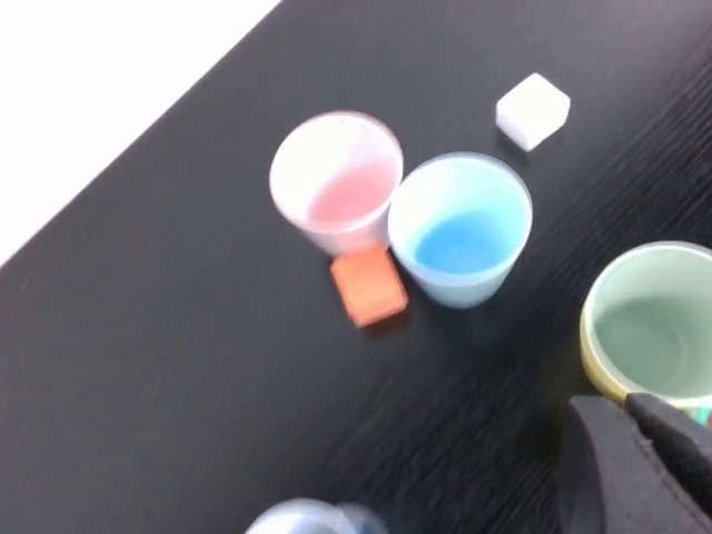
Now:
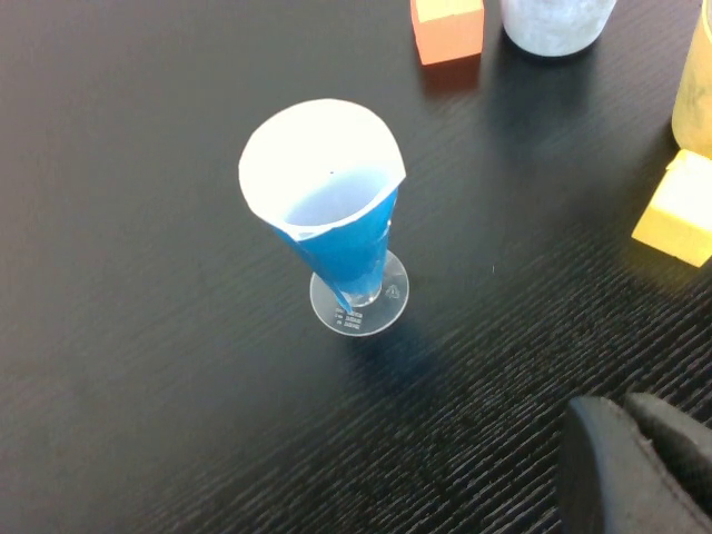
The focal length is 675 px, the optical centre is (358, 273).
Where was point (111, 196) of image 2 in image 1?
[108, 505]
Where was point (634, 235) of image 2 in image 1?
hidden
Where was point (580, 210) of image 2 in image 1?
[523, 457]
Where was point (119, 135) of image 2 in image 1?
[103, 439]
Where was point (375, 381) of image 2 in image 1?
out of view
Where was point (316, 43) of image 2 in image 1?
[263, 314]
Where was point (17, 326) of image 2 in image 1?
out of view
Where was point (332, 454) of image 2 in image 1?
out of view
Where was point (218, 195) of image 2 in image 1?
[205, 489]
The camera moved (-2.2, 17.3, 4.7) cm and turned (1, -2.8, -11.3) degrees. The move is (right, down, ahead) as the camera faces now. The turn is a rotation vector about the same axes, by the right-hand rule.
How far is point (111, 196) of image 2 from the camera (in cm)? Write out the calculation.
Match in image 1: (108, 505)
Lens distortion: small
Without the rotation = (108, 505) rotated by (-1, 2.8, 11.3) degrees = (103, 464)
Disparity in y = 464 − 196 = 268 px
Pixels from centre = 464 − 273 = 191 px
Depth = (focal length × move down − pixels from centre × move ahead) / disparity = (675 × 17.3 − 191 × 4.7) / 268 = (11677.5 − 897.7) / 268 = 10779.8 / 268 = 40.2 cm
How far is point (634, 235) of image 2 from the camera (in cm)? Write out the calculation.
Match in image 1: hidden, so can't triangulate
Depth by eye ≈ 34.8 cm
